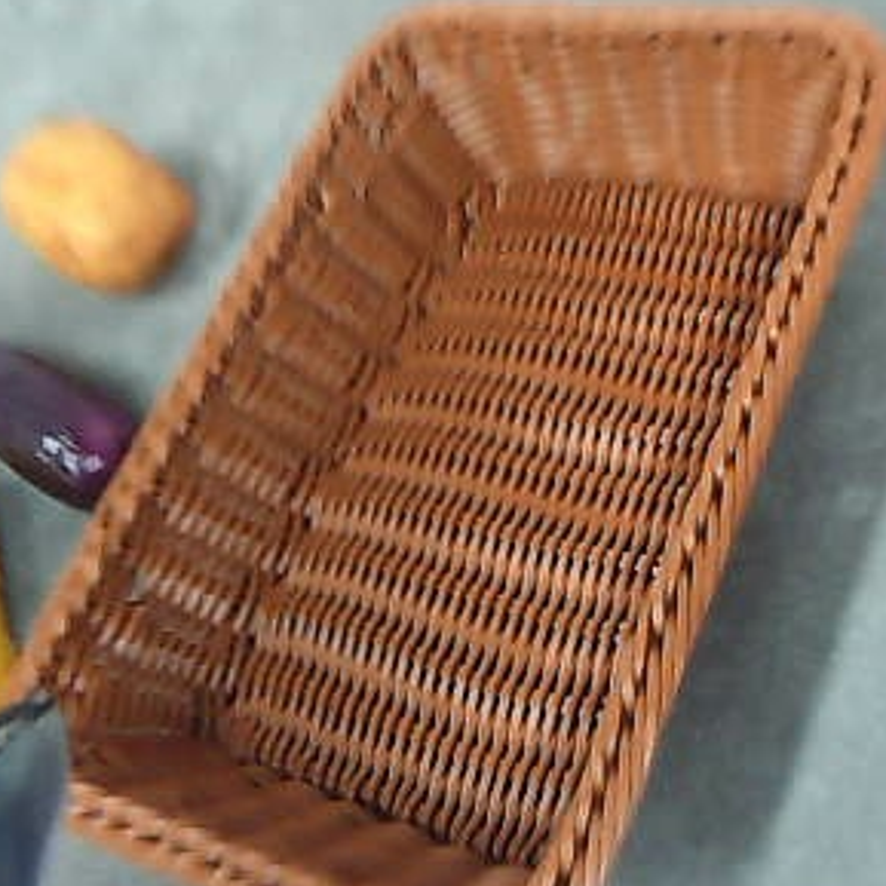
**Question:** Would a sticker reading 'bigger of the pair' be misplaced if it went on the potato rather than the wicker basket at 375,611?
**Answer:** yes

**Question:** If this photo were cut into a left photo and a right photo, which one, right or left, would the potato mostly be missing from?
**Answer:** right

